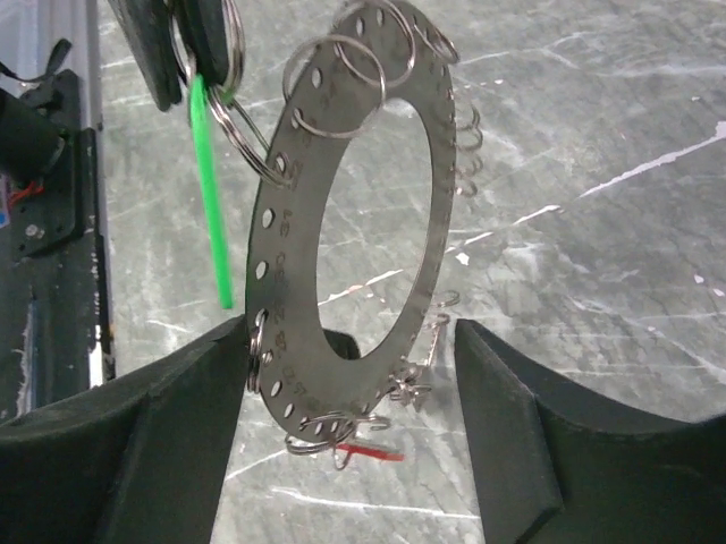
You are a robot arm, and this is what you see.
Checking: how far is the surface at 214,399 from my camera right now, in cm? 11.5 centimeters
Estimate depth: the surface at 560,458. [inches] 2.6 inches
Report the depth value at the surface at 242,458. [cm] 29.7 centimeters
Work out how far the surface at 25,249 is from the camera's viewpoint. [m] 0.418 meters
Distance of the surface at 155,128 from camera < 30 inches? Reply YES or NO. YES
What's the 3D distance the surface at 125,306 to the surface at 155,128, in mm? 161 millimeters
